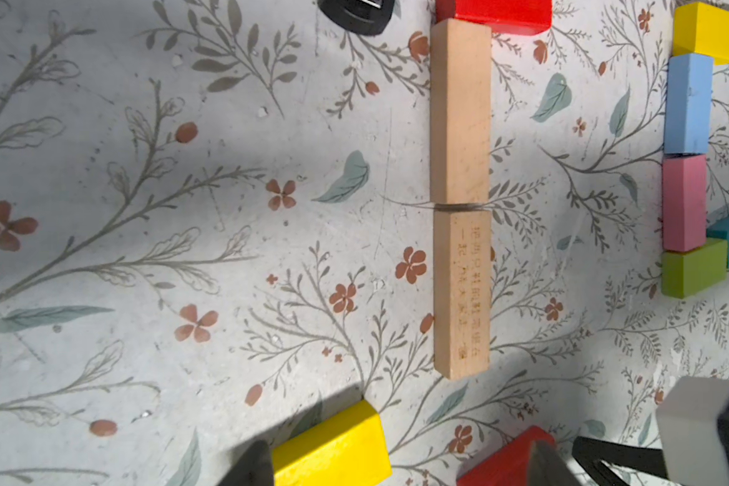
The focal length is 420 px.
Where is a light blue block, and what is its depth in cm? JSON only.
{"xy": [688, 83], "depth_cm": 27.3}
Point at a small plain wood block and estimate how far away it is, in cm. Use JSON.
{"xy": [459, 227], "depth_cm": 19.2}
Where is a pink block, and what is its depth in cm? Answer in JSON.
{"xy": [683, 170], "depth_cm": 27.9}
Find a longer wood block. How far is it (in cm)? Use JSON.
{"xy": [459, 159], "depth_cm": 18.7}
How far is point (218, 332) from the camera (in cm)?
15.7
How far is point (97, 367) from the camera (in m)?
0.14
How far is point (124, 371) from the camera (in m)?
0.14
